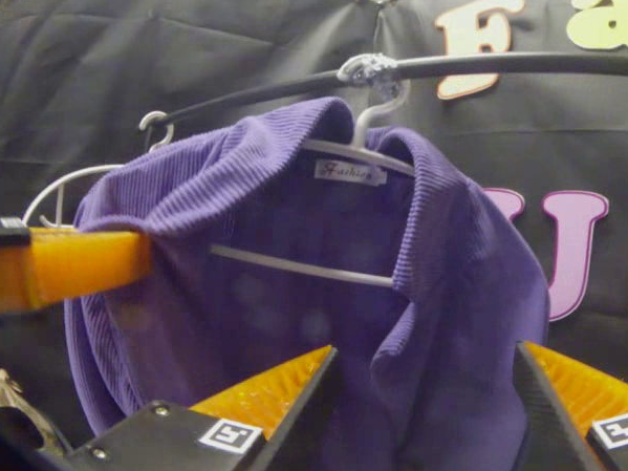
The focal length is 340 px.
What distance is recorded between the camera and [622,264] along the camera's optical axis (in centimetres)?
36.6

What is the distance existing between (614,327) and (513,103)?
0.540 meters

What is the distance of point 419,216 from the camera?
7.86 inches

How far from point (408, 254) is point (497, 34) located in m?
0.730

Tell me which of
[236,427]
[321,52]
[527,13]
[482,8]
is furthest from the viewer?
[321,52]

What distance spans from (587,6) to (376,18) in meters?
0.733

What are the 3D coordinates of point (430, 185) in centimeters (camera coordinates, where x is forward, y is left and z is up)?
(19.9, -7.3, 3.6)

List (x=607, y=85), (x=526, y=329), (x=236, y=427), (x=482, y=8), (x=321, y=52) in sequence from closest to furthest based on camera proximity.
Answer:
(x=236, y=427) < (x=526, y=329) < (x=607, y=85) < (x=482, y=8) < (x=321, y=52)

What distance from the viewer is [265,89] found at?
1.050 ft

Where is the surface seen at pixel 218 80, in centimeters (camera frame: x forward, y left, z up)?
(72.1, 26.4, 40.9)

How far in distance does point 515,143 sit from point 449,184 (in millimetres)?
456

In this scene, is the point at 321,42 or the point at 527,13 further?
the point at 321,42

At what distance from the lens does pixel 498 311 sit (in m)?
0.256

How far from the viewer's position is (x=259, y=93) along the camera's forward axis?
0.327m

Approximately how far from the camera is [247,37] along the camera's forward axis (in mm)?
742

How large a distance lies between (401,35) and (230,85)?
1.826 feet

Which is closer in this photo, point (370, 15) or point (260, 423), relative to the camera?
point (260, 423)

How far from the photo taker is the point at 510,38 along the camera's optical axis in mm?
535

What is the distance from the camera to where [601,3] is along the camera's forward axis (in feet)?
1.109

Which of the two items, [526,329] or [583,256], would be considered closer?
[526,329]

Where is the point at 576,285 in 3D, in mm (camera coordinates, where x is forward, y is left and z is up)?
(437, -439, -112)

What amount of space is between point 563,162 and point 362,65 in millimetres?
455

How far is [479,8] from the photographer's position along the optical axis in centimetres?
59.4
